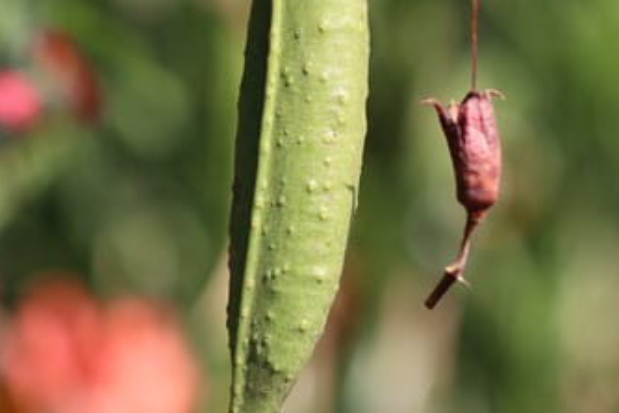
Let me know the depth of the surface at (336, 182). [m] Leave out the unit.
0.414
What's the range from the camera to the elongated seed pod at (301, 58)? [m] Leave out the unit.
0.411
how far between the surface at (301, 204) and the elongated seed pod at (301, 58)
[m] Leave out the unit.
0.023
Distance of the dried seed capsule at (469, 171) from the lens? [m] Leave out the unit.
0.444
